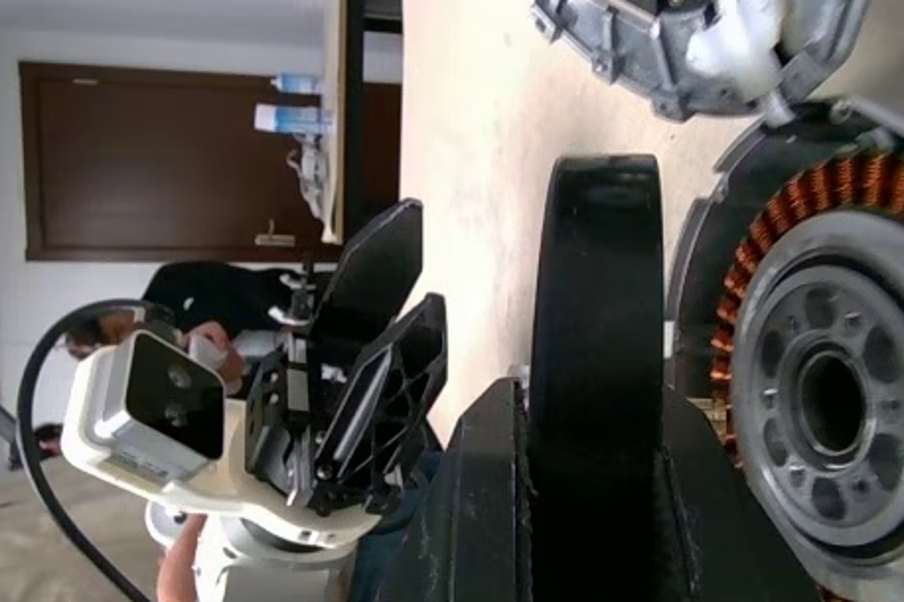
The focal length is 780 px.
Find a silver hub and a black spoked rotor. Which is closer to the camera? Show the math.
Silver hub: at (835, 401), depth: about 12.1 cm
Black spoked rotor: at (595, 401), depth: about 7.6 cm
Depths: 7.6 < 12.1
Closer: black spoked rotor
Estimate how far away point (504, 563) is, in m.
0.063
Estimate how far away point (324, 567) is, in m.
0.314
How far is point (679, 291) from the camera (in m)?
0.154
